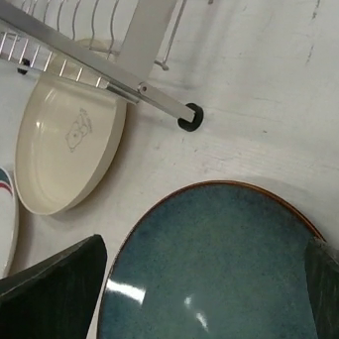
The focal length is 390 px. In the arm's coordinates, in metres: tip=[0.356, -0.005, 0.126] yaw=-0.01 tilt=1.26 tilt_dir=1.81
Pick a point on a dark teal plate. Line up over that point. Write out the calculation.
Dark teal plate: at (220, 307)
Going straight down, the gripper lands at: (318, 274)
Gap right in the image: about -0.069 m
Gap up in the image: about -0.019 m
Image right, in the arm's axes = (cos(yaw), sin(yaw)) = (cos(-0.01), sin(-0.01)) = (1.000, -0.010)
Image up, in the arm's axes = (-sin(yaw), cos(yaw)) = (0.010, 1.000)
Move = gap right * image right + gap up * image up = -0.069 * (1.000, -0.010) + (-0.019) * (0.010, 1.000) = (-0.069, -0.018) m
Goal = tip + move = (0.356, -0.005) + (-0.069, -0.018) = (0.287, -0.023) m
Length of the move = sqrt((-0.069)^2 + (-0.018)^2) = 0.071 m
Lined up before the move (within 0.02 m)? 0.071 >= 0.02, so no
